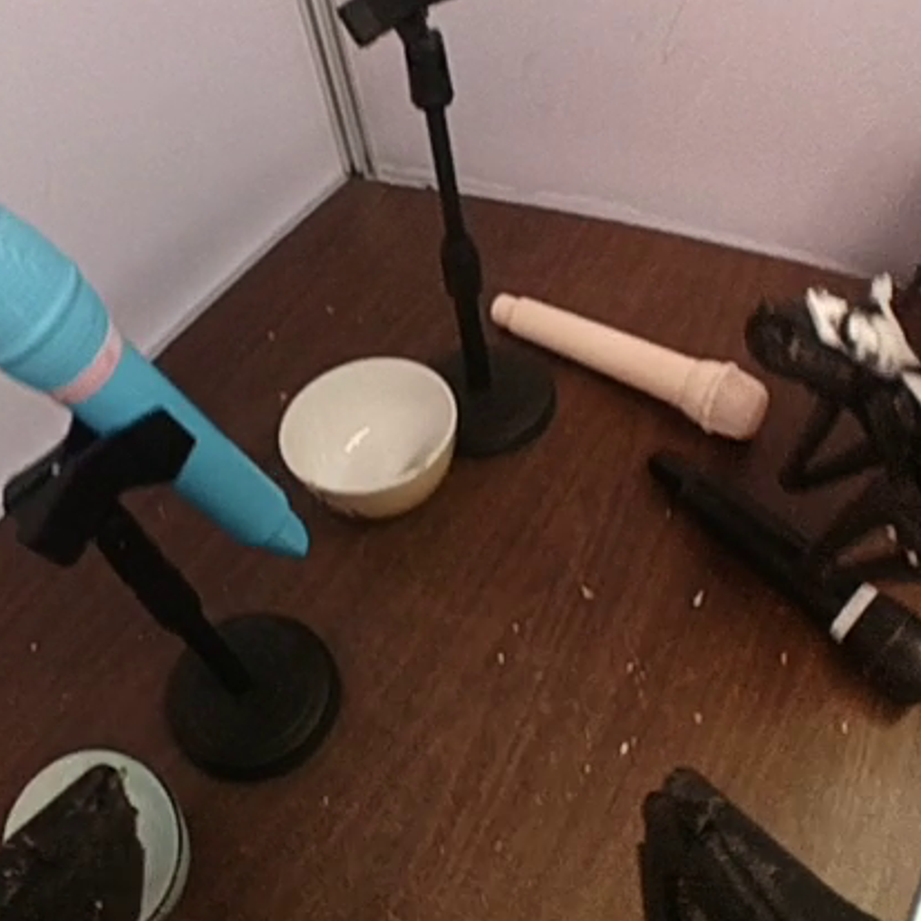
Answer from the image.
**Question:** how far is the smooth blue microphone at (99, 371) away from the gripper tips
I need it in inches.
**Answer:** 7.6

